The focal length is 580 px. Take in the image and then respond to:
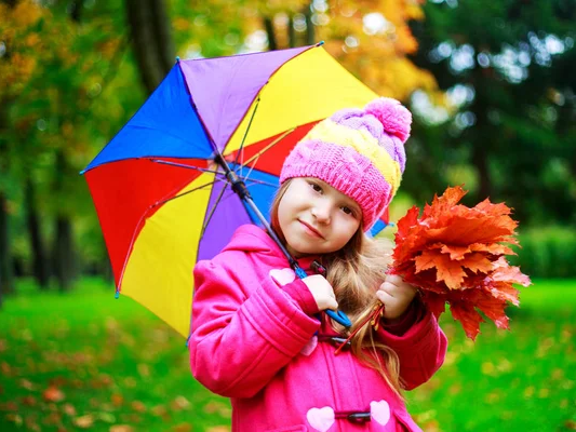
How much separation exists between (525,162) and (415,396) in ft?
20.9

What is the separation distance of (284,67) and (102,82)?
5991 mm

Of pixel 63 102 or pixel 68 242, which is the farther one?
pixel 68 242

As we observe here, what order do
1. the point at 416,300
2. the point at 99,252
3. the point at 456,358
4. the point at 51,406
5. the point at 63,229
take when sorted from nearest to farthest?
the point at 416,300 → the point at 51,406 → the point at 456,358 → the point at 63,229 → the point at 99,252

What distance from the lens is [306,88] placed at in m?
2.73

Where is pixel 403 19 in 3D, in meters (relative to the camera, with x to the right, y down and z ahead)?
(1.73, -2.93, 8.67)

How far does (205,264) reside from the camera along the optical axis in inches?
81.0

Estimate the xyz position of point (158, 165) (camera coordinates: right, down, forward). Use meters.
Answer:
(-0.62, -0.24, 2.76)

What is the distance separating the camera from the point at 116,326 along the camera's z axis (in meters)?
11.3

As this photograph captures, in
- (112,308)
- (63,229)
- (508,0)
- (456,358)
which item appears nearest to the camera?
(456,358)

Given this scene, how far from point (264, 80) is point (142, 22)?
4.09 m

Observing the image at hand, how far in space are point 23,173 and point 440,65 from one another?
8.80 metres

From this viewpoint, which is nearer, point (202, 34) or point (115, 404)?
point (115, 404)

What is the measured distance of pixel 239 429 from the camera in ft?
6.73

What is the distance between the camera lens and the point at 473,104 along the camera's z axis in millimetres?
11042

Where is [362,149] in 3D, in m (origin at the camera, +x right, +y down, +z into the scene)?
(0.27, -0.24, 2.09)

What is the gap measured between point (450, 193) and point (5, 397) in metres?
4.49

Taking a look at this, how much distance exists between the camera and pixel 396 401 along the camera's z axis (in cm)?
202

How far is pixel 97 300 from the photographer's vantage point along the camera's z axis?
17.4m

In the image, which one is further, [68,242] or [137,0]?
[68,242]

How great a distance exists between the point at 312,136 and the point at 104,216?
1.20 meters

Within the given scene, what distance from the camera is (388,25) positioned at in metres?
8.57

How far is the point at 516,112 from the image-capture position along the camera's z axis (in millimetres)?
10941
